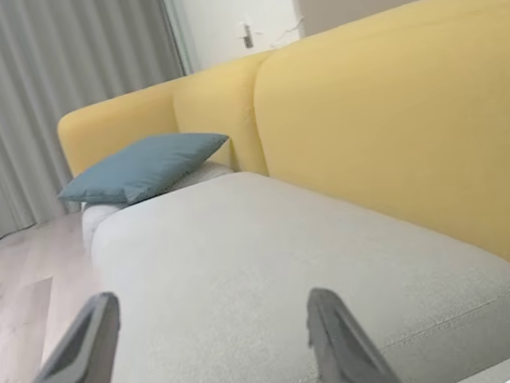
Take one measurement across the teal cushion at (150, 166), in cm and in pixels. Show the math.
Real size ≈ 62.7 cm
Endpoints: (62, 201), (227, 137)
Size in the image = √((227 − 62)² + (201 − 137)²) = 177 px
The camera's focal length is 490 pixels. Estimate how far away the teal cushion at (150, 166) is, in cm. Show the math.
Depth = focal length × real size ÷ size in the image = 490 × 62.7 ÷ 177 = 173.6 cm
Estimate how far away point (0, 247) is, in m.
3.16
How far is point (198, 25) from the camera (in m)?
2.71
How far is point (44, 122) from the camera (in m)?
3.33
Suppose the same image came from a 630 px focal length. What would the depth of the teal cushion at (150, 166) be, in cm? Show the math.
Depth = focal length × real size ÷ size in the image = 630 × 62.7 ÷ 177 = 223.2 cm
